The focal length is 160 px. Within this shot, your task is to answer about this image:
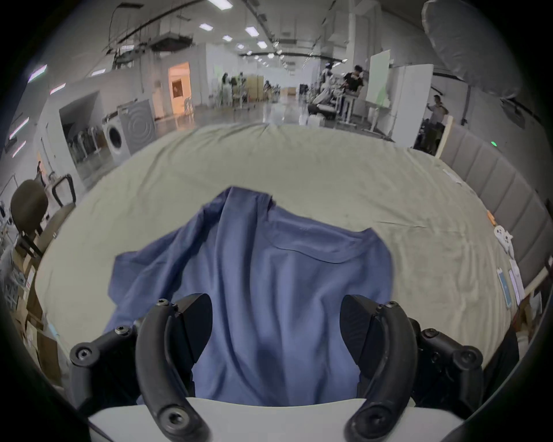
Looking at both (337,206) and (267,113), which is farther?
(267,113)

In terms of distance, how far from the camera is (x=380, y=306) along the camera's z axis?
0.067m

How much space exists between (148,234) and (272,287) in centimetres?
23.9

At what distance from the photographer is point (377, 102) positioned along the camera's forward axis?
2.574 meters

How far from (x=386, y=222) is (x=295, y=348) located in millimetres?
268

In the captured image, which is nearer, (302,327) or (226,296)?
(302,327)

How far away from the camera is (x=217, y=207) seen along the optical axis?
0.259 metres

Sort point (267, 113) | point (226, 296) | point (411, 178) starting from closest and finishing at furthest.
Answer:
point (226, 296)
point (411, 178)
point (267, 113)

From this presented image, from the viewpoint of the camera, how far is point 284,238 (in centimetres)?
23.7

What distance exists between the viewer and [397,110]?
87.44 inches

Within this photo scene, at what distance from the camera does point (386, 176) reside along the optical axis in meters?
0.408

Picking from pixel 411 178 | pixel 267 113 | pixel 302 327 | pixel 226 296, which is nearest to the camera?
pixel 302 327

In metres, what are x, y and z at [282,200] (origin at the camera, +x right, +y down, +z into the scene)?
(0.010, -0.039, 0.302)

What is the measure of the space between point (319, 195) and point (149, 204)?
0.369 meters

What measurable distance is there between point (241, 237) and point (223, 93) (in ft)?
22.015

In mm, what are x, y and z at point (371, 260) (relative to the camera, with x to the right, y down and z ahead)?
(137, 57, 209)

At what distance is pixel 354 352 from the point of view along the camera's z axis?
0.070 metres

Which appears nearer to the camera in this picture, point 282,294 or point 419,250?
point 282,294

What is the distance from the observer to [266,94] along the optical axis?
5.378 m

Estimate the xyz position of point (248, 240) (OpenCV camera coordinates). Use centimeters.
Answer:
(-3.9, 2.7, 22.4)

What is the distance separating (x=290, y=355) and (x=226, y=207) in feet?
0.728

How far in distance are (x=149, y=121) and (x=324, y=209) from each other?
2.650 meters

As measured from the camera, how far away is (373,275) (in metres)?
0.193
